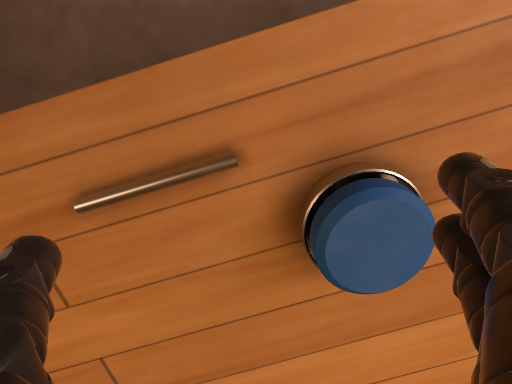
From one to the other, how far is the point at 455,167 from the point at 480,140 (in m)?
0.296

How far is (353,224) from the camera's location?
1.019ft

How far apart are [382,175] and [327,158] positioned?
2.32 inches

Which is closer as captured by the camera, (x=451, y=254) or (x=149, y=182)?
(x=451, y=254)

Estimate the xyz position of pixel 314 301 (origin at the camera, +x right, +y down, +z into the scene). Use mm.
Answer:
(68, 127, 421)

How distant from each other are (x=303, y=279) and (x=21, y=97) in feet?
3.424

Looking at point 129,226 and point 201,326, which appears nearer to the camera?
point 129,226

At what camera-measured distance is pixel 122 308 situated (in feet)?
1.338

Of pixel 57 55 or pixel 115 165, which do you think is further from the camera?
pixel 57 55

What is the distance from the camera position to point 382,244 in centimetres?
32.0

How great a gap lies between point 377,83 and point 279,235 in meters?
0.178

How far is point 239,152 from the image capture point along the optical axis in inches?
13.72

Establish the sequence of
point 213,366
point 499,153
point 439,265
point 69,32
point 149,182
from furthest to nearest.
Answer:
point 69,32, point 213,366, point 439,265, point 499,153, point 149,182

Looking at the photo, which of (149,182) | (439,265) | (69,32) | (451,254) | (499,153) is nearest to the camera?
(451,254)

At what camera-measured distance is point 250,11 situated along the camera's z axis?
1.004 metres

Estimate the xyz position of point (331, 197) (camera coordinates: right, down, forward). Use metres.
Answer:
(0.068, 0.005, 0.327)

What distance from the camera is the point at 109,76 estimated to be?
1044mm

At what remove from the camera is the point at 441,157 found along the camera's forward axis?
364 millimetres

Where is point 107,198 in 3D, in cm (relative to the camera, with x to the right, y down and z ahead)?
(-14.0, 0.6, 34.1)

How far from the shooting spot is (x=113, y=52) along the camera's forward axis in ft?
3.351

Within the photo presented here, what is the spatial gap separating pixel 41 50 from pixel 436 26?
1.053 m

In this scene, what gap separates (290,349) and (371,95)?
0.311m

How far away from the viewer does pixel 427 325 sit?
0.446 meters
